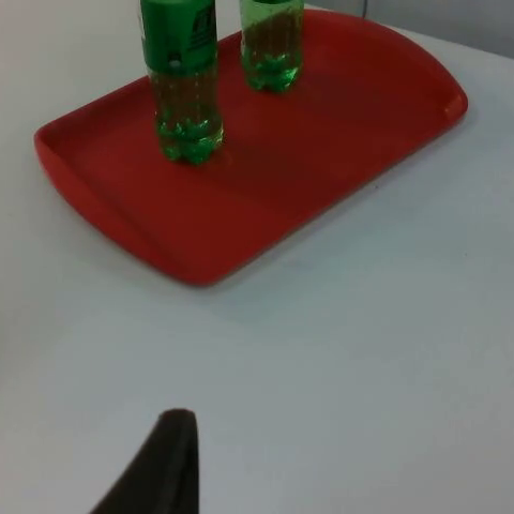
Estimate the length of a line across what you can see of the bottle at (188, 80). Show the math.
Physical span ≈ 5.4 cm
Edges: (151, 83), (217, 79)
Span in the image = √((217 − 151)² + (83 − 79)²) = 66 px
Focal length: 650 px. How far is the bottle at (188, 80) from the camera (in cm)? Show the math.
Distance from the camera = focal length × physical span / span in the image = 650 × 5.4 / 66 = 53.2 cm
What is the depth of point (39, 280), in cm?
51.9
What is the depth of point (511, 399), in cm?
42.9
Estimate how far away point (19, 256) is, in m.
0.537
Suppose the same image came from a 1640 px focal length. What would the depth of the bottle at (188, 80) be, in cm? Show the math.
Distance from the camera = focal length × physical span / span in the image = 1640 × 5.4 / 66 = 134.2 cm
